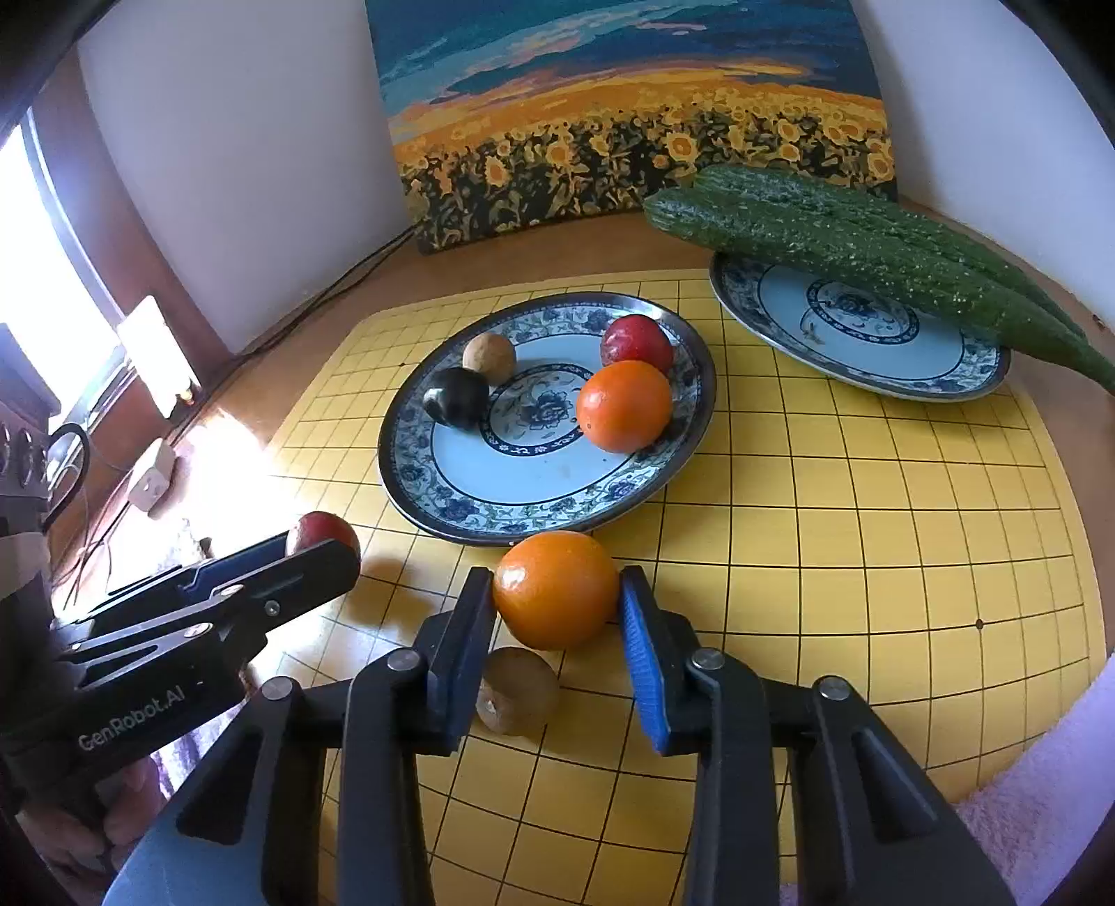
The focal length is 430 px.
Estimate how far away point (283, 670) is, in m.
0.138
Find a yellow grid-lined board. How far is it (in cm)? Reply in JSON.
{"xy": [904, 548], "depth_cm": 10.8}
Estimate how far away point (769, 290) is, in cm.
19.8
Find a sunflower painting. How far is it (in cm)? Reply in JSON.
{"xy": [540, 111], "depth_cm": 28.8}
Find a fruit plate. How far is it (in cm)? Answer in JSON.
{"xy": [516, 476], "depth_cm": 16.4}
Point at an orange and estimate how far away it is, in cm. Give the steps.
Pixel: (555, 589)
Edge pixels: (503, 619), (611, 560)
Size in pixels = √((611 − 503)² + (619 − 560)²) = 123 px
True size ≈ 3.3 cm
Distance = focal length × true size ÷ size in pixels = 430 × 3.3 ÷ 123 = 11.5 cm
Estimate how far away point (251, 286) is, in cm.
39.6
